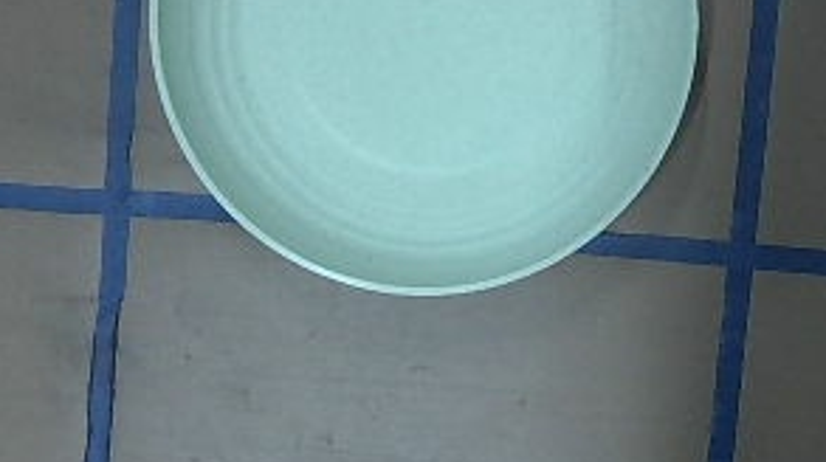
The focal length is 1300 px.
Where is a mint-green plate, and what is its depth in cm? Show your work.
Position in the image: (427, 18)
Edges: (150, 19), (697, 19)
Span in the image = 697 - 150 = 547 px
True span ≈ 20.0 cm
Depth = focal length · true span / span in the image = 1300 · 20.0 / 547 = 47.5 cm
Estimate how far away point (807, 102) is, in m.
0.501
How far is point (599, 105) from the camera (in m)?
0.497
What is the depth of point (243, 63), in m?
0.496
